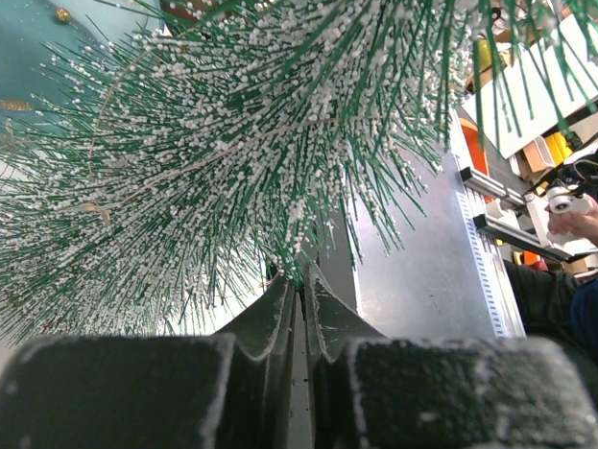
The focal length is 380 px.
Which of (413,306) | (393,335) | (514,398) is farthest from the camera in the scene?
(413,306)

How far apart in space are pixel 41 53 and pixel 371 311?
470 mm

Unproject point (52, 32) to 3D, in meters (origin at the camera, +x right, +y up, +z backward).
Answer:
(-0.251, 0.196, -0.384)

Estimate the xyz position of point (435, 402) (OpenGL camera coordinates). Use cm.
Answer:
(1.1, -1.5, -3.1)

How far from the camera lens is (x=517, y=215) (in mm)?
973

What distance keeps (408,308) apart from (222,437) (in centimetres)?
55.3

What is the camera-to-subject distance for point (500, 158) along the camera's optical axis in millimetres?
3635

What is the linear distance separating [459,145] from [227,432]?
3.232ft

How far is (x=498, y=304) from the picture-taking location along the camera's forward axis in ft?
2.380

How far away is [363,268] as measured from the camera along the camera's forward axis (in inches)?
20.76

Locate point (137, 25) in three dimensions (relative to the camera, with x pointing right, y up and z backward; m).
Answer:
(-0.192, 0.237, -0.447)

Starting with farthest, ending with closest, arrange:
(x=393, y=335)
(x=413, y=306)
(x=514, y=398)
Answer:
(x=413, y=306), (x=393, y=335), (x=514, y=398)

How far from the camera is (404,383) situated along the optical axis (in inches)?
1.25

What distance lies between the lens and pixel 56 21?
0.391m

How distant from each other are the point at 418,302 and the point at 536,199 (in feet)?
1.977

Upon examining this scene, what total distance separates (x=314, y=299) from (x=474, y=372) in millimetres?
75

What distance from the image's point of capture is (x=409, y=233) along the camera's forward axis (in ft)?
2.073

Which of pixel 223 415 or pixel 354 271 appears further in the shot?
pixel 354 271

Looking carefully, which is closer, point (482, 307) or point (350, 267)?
point (350, 267)

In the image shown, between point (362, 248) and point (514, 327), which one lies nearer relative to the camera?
point (362, 248)

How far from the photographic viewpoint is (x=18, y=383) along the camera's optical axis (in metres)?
0.032

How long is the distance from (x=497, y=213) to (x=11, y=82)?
0.891 meters

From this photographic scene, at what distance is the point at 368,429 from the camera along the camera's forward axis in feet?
0.104
